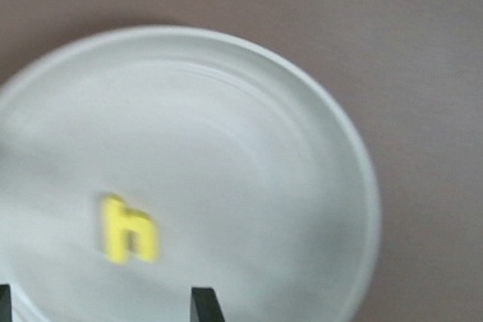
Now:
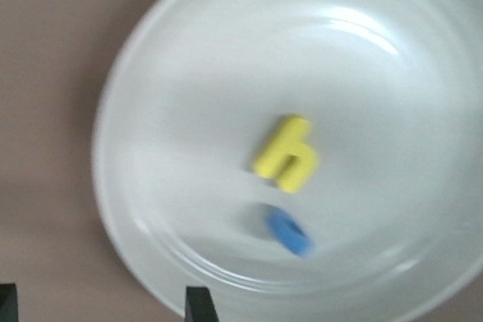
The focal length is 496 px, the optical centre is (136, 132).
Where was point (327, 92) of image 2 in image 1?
[185, 180]
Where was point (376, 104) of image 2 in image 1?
[227, 201]
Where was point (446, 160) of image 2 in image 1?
[280, 266]
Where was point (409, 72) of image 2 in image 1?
[262, 179]
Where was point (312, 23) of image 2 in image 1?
[182, 114]
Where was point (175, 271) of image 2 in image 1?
hidden
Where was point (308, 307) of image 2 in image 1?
out of view
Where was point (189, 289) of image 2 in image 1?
on the gripper
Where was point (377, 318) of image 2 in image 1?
out of view
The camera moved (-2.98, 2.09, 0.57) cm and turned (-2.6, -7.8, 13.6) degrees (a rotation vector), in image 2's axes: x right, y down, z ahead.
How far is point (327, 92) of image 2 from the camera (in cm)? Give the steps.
Same point in image 1: (185, 180)
Lens distortion: small
With the camera's turn undone = (185, 180) rotated by (2.6, 7.8, -13.6) degrees = (261, 137)
Parallax in x = 261 − 327 = -66 px
Pixels from centre = 261 − 136 = 125 px
Depth = (focal length × move right − pixels from centre × move ahead) / parallax = (496 × (-2.98) − 125 × 0.57) / (-66) = (-1478.08 − 71.25) / (-66) = -1549.33 / (-66) = 23.5 cm
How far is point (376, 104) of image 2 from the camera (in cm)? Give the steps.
Same point in image 1: (227, 201)
Lens distortion: small
With the camera's turn undone = (227, 201) rotated by (2.6, 7.8, -13.6) degrees = (310, 148)
Parallax in x = 310 − 376 = -66 px
Pixels from centre = 310 − 136 = 174 px
Depth = (focal length × move right − pixels from centre × move ahead) / parallax = (496 × (-2.98) − 174 × 0.57) / (-66) = (-1478.08 − 99.18) / (-66) = -1577.26 / (-66) = 23.9 cm
